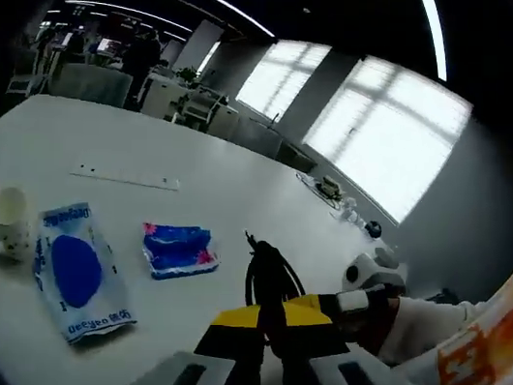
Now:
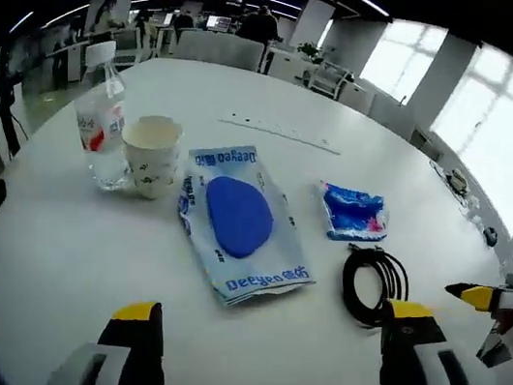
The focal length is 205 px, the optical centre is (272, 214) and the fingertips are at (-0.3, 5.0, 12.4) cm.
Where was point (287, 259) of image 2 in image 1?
[112, 304]
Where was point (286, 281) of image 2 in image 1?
[110, 323]
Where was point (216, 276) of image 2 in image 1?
[61, 323]
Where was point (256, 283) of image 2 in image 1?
[87, 326]
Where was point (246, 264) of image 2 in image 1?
[82, 311]
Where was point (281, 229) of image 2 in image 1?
[107, 278]
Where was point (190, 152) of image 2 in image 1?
[39, 215]
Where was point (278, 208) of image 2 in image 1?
[104, 259]
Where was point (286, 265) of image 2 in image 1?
[112, 309]
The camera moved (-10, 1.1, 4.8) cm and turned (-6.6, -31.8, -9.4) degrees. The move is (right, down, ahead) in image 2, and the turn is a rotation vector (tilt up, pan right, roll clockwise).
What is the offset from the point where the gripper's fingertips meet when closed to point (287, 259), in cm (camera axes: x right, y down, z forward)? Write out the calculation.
In image 1: (112, 304)
Lens distortion: too large to triangulate
Depth: about 22.0 cm
Right of the camera = (x - centre x) * depth / focal length = (287 - 272) * 22.0 / 205 = 1.6 cm
Down from the camera = (y - centre y) * depth / focal length = (259 - 214) * 22.0 / 205 = 4.8 cm
From the fingertips = (right, down, depth) - fingertips = (1.6, 4.8, 22.0) - (-0.3, 5.0, 12.4) = (1.9, -0.2, 9.6) cm
Between the fingers? no
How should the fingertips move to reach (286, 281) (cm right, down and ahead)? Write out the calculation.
In image 1: (110, 323)
Lens distortion: too large to triangulate
Depth: about 19.1 cm
Right of the camera: about 1.3 cm
Down from the camera: about 6.5 cm
From the fingertips = (right, down, depth) - fingertips = (1.3, 6.5, 19.1) - (-0.3, 5.0, 12.4) = (1.6, 1.5, 6.7) cm
Between the fingers? no
